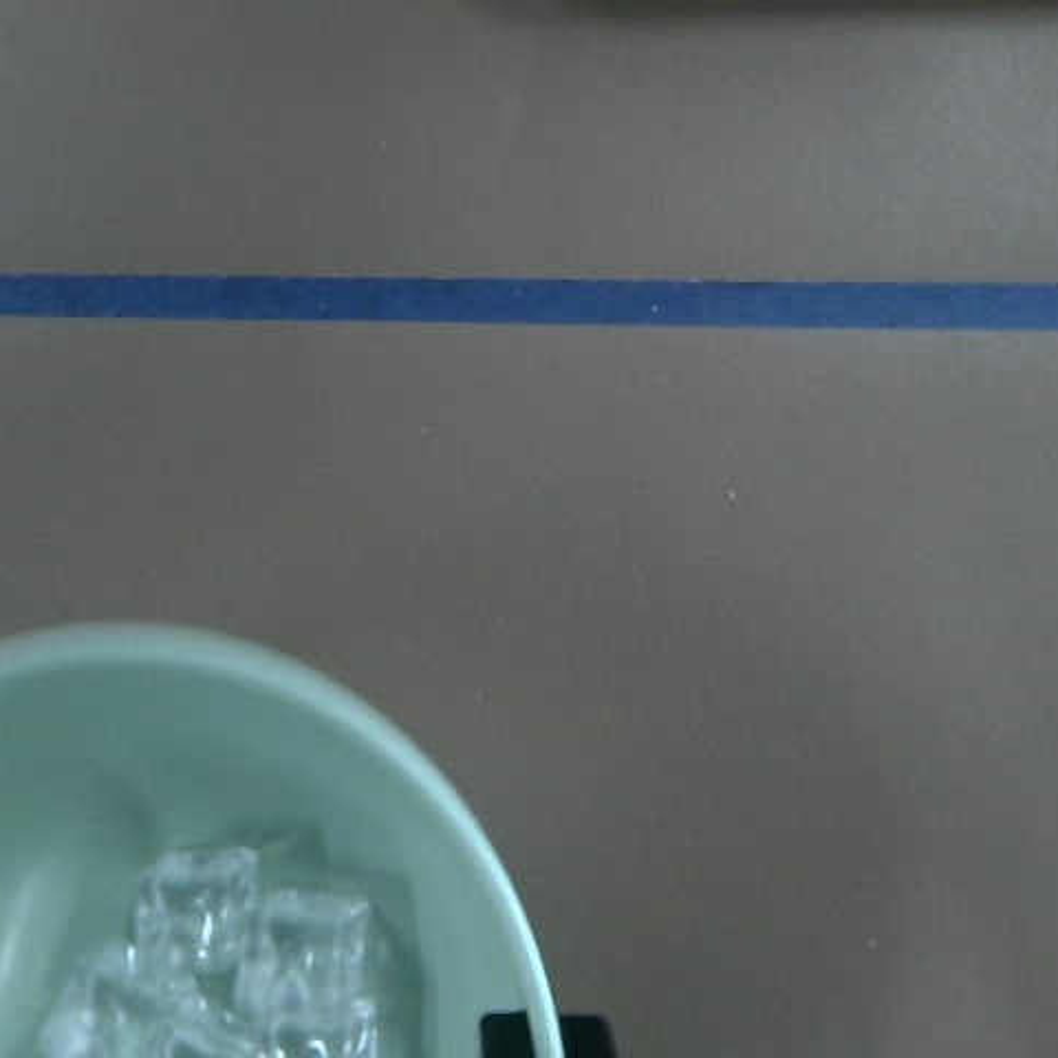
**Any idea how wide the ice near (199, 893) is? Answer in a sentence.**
Edge to edge, the ice near (199, 893) spans 2.1 cm.

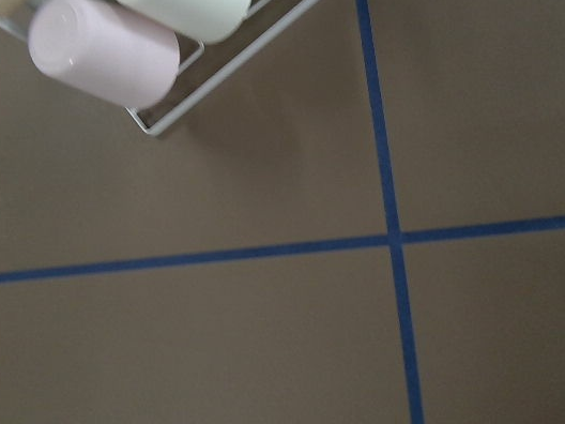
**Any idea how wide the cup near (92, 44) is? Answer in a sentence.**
Edge to edge, the cup near (92, 44) spans 6.1 cm.

